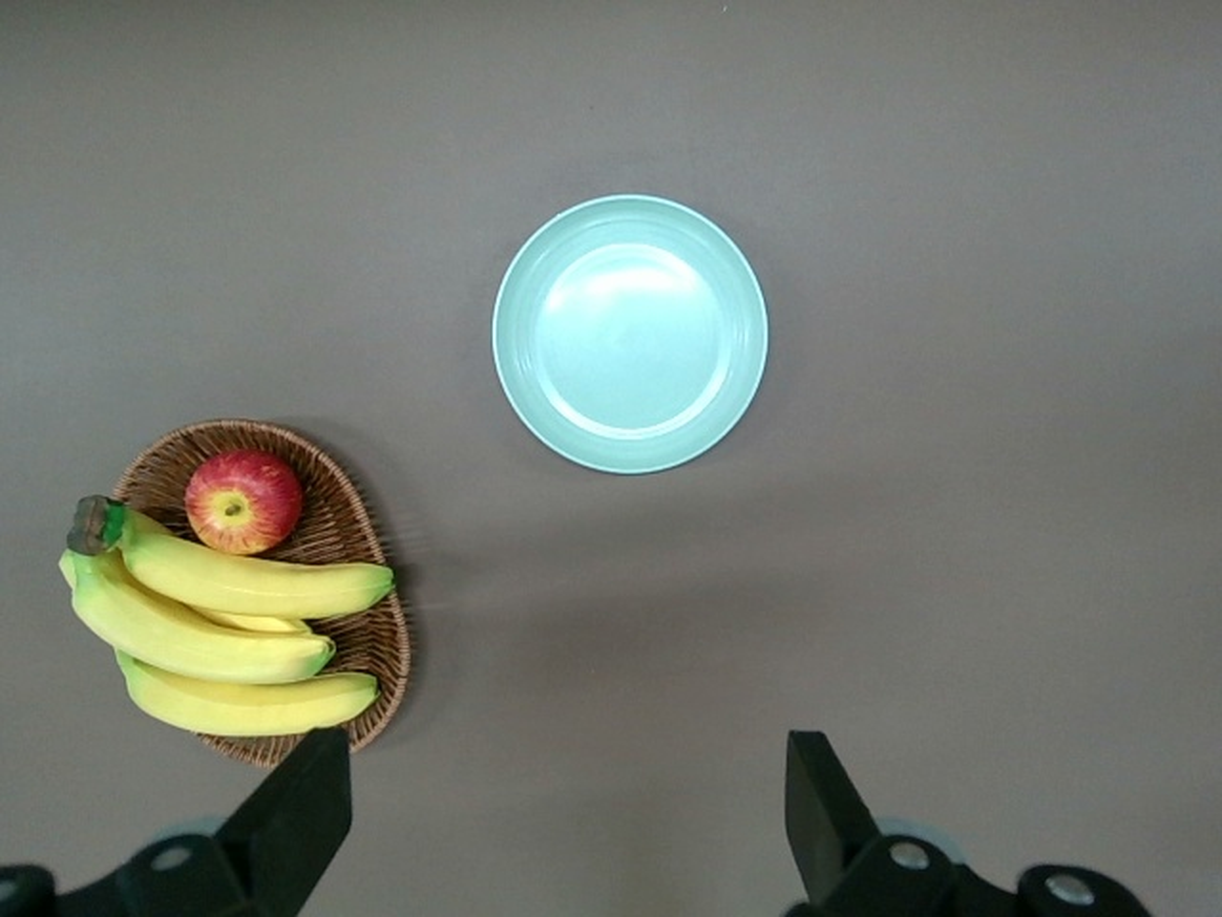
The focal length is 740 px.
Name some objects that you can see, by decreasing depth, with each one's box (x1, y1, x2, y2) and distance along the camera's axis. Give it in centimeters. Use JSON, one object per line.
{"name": "brown wicker basket", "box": [113, 420, 412, 768], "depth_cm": 56.0}
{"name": "light blue plate", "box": [493, 195, 768, 474], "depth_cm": 54.8}
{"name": "red apple", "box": [185, 449, 304, 554], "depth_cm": 51.3}
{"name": "yellow banana bunch", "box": [59, 497, 393, 736], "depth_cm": 51.0}

